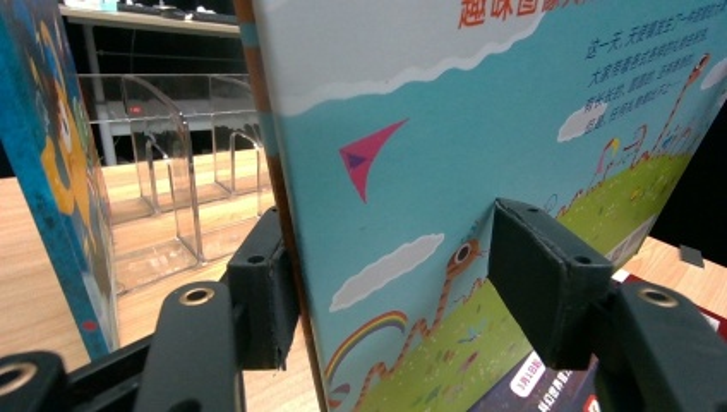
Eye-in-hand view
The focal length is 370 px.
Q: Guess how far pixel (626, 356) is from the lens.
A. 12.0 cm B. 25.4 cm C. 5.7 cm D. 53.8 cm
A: C
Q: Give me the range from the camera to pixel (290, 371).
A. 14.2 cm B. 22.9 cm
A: B
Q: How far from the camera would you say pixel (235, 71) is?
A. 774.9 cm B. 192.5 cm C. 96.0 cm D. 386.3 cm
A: B
